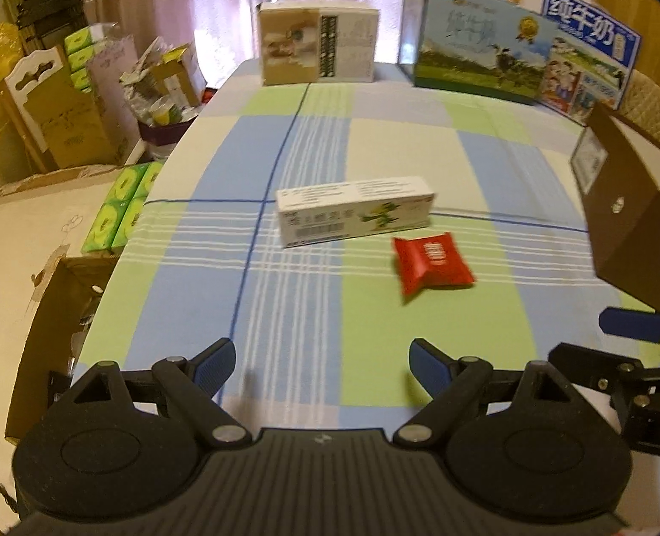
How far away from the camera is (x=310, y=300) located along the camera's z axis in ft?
0.730

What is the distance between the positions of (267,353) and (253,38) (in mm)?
1466

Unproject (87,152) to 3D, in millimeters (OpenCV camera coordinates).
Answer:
(-783, -374, 759)

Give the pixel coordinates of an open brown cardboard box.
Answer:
(629, 212)

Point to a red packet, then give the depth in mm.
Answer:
(433, 264), 217 mm

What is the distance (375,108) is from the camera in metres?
0.407

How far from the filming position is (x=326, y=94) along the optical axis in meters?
0.429

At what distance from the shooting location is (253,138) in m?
0.347

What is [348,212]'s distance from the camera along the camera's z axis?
237 mm

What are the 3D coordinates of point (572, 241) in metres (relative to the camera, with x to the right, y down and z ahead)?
(0.263, -0.028, 0.270)

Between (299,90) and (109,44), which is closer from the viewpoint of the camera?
(299,90)

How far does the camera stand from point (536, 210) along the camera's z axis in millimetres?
295

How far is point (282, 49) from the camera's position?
39.6 cm

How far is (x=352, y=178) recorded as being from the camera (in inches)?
12.10

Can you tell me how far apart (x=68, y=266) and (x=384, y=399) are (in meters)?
0.561

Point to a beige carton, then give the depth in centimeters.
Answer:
(319, 42), 39.7 centimeters

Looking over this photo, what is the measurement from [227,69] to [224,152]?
126.7 centimetres

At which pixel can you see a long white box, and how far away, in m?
(354, 211), 0.238 m

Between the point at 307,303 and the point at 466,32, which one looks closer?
the point at 307,303

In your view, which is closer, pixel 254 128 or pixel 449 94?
pixel 254 128

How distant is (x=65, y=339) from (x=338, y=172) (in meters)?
0.529
